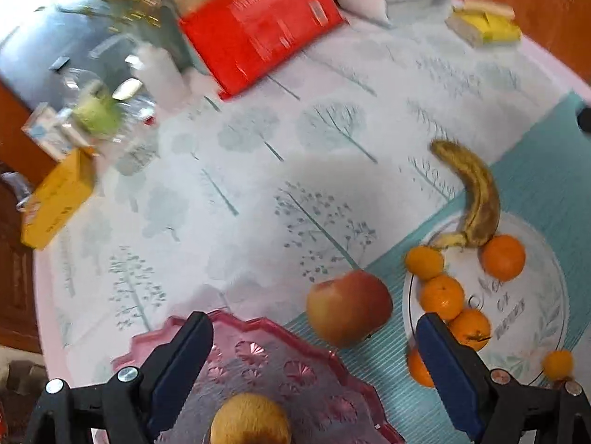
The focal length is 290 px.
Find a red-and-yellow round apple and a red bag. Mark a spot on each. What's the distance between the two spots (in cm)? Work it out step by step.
Red-and-yellow round apple: at (347, 307), depth ~ 20.6 cm
Red bag: at (251, 27), depth ~ 33.3 cm
Difference across the image ~ 37.6 cm
Depth difference = 33.3 - 20.6 = 12.7 cm
Distance = sqrt(difference across the image**2 + depth difference**2) = sqrt(37.6**2 + 12.7**2) = 39.7 cm
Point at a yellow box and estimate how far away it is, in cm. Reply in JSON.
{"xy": [66, 188], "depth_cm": 33.9}
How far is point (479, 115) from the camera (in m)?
0.330
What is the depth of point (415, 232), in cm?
28.2
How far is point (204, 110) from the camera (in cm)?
40.6
